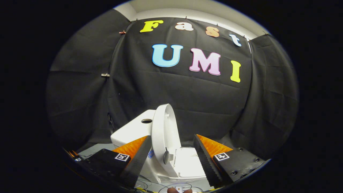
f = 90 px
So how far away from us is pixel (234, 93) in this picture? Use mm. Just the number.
875
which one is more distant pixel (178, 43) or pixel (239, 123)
pixel (239, 123)
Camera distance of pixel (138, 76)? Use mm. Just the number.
817
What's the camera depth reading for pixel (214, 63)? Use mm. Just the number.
819
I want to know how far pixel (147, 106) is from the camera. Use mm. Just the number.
892
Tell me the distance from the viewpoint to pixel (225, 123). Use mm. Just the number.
970
